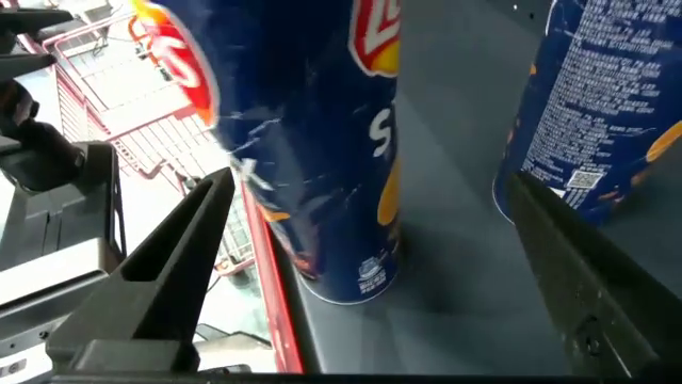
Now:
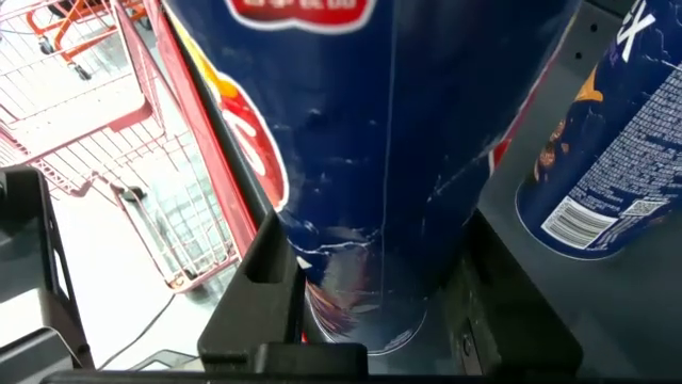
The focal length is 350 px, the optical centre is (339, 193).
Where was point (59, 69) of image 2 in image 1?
[145, 68]
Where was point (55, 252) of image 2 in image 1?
[116, 212]
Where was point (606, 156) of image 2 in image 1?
[542, 125]
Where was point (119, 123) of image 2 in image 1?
[182, 112]
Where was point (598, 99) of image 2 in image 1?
[533, 73]
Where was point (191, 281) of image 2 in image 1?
[234, 265]
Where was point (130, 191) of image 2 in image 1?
[192, 180]
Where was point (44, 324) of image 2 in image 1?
[98, 267]
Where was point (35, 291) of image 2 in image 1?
[96, 240]
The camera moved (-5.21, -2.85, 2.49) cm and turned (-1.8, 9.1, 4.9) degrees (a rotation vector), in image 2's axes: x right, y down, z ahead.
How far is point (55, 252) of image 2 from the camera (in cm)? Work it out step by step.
Same point in image 1: (116, 212)
Lens distortion: small
Corrected for the turn = (116, 212) rotated by (1.8, -9.1, -4.9) degrees = (31, 227)
Disparity in y = 227 - 252 = -25 px
Pixels from centre = 227 - 193 = 34 px
Depth = (focal length × move down - pixels from centre × move ahead) / disparity = (350 × (-2.85) - 34 × 2.49) / (-25) = (-997.5 - 84.66) / (-25) = -1082.16 / (-25) = 43.3 cm
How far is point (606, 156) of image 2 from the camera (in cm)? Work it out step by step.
Same point in image 1: (542, 125)
Lens distortion: small
Corrected for the turn = (542, 125) rotated by (1.8, -9.1, -4.9) degrees = (468, 105)
Disparity in x = 468 - 606 = -138 px
Pixels from centre = 468 - 339 = 129 px
Depth = (focal length × move right - pixels from centre × move ahead) / disparity = (350 × (-5.21) - 129 × 2.49) / (-138) = (-1823.5 - 321.21) / (-138) = -2144.71 / (-138) = 15.5 cm
